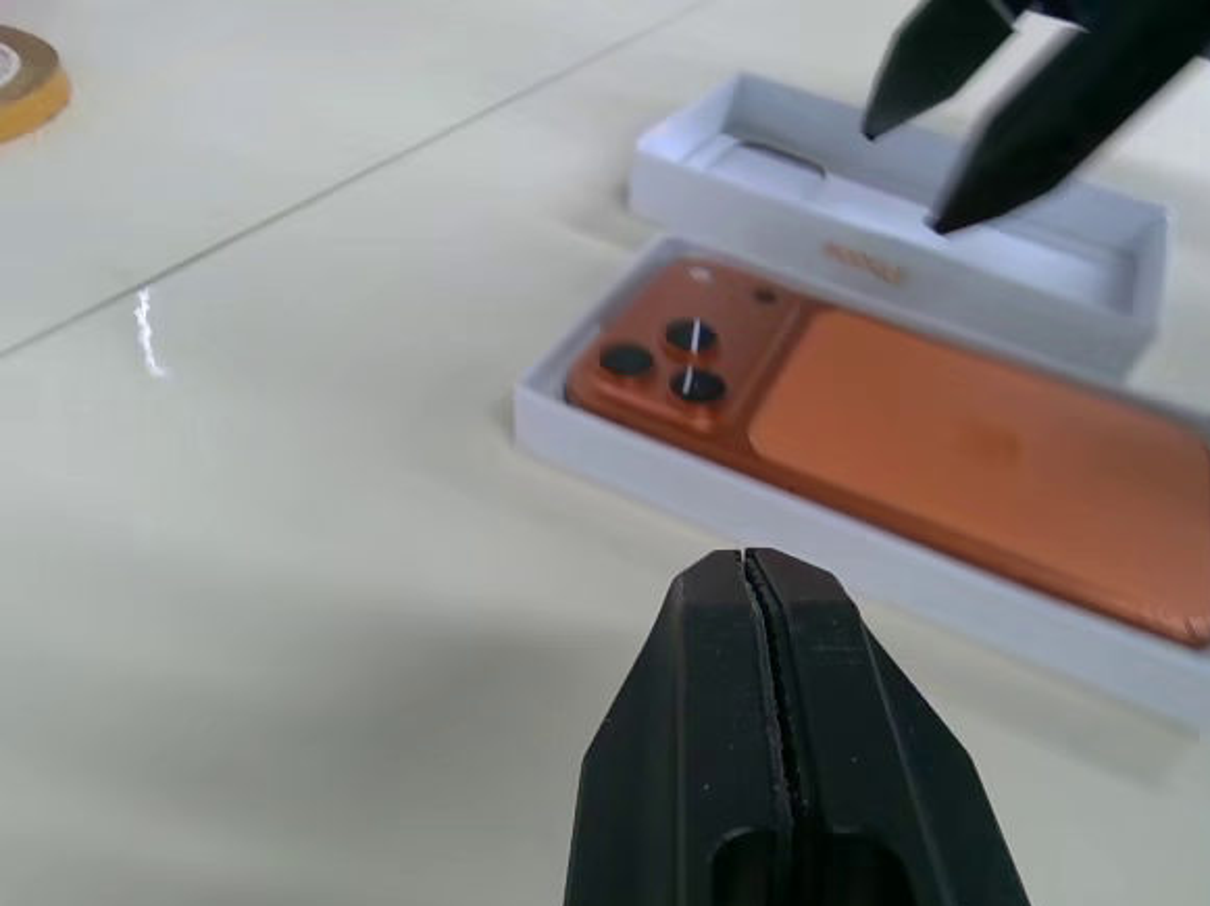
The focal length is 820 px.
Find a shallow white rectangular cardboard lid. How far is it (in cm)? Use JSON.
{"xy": [765, 171], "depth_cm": 33.2}
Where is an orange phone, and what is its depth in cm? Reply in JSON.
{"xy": [1140, 530], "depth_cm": 19.0}
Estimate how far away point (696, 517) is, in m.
0.201
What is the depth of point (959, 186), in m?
0.175
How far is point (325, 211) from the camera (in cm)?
27.8
